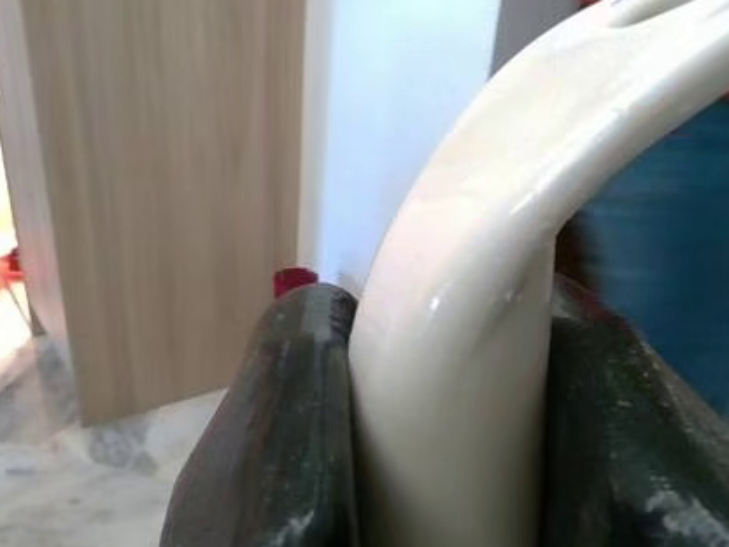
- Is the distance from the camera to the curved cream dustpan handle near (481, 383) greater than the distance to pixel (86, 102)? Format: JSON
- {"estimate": false}
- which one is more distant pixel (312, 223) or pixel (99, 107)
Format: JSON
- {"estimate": "pixel (312, 223)"}
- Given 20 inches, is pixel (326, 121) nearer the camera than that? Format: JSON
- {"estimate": false}
